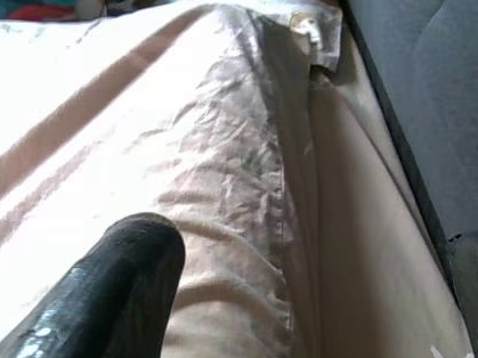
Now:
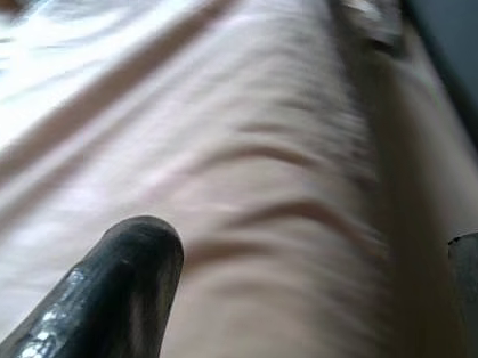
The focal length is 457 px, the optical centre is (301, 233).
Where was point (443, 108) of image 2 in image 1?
[378, 137]
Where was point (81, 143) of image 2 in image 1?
[14, 208]
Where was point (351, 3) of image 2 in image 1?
[294, 27]
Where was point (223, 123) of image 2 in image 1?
[149, 192]
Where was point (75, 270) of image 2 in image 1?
on the gripper
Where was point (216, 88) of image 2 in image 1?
[145, 149]
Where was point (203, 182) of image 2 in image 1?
hidden
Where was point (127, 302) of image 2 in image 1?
on the gripper
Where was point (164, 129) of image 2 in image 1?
[95, 195]
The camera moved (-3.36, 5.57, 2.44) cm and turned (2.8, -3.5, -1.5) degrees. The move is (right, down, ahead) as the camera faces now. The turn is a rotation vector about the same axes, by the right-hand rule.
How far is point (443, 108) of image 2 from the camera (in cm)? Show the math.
Same point in image 1: (378, 137)
Lens distortion: small
With the camera's turn undone = (378, 137) rotated by (-2.8, 3.5, 1.5) degrees = (408, 161)
Shift in y = 161 - 108 = 53 px
Pixels from centre = 161 - 233 = -72 px
Depth = (focal length * move down - pixels from centre * move ahead) / shift = (457 * 5.57 - (-72) * 2.44) / 53 = (2545.49 - (-175.68)) / 53 = 2721.17 / 53 = 51.3 cm
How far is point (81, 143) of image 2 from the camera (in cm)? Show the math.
Same point in image 1: (14, 208)
Lens distortion: small
With the camera's turn undone = (14, 208) rotated by (-2.8, 3.5, 1.5) degrees = (52, 224)
Shift in y = 224 - 143 = 81 px
Pixels from centre = 224 - 233 = -9 px
Depth = (focal length * move down - pixels from centre * move ahead) / shift = (457 * 5.57 - (-9) * 2.44) / 81 = (2545.49 - (-21.96)) / 81 = 2567.45 / 81 = 31.7 cm
